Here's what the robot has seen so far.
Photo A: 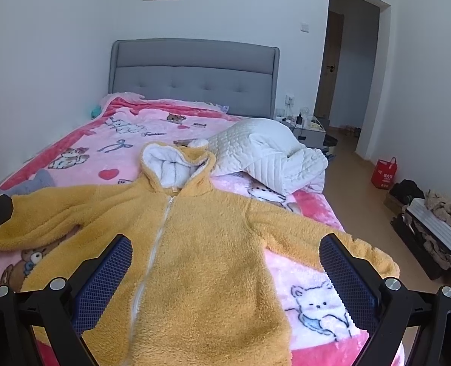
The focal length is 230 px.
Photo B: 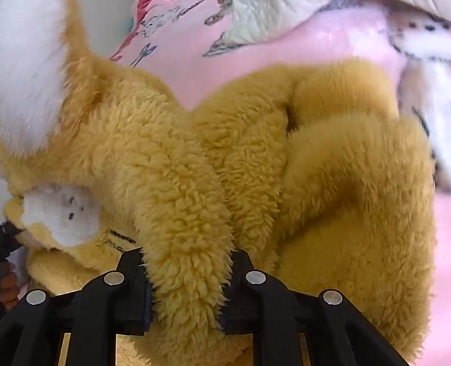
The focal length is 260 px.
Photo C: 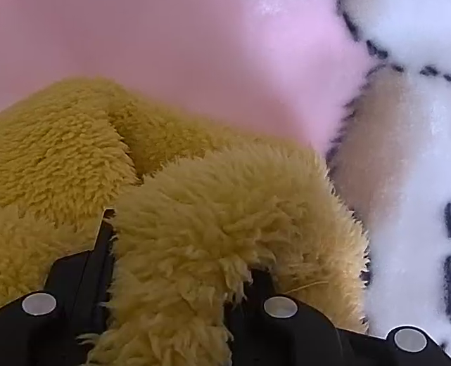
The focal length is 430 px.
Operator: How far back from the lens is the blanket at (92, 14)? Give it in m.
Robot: 0.20
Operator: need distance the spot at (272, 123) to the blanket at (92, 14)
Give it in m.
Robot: 0.11
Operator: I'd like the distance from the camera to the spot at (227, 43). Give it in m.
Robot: 0.19
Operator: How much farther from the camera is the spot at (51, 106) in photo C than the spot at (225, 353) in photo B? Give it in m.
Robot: 0.08
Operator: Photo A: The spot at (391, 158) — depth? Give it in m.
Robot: 2.00
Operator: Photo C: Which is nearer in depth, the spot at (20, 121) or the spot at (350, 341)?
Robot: spot at (350, 341)
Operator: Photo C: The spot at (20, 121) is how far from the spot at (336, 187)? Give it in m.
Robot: 0.13
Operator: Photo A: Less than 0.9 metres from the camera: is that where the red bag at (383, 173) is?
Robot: No.
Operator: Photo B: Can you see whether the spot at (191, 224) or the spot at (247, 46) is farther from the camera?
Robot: spot at (247, 46)
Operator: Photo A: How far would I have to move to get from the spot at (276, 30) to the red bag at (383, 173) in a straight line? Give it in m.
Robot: 1.70
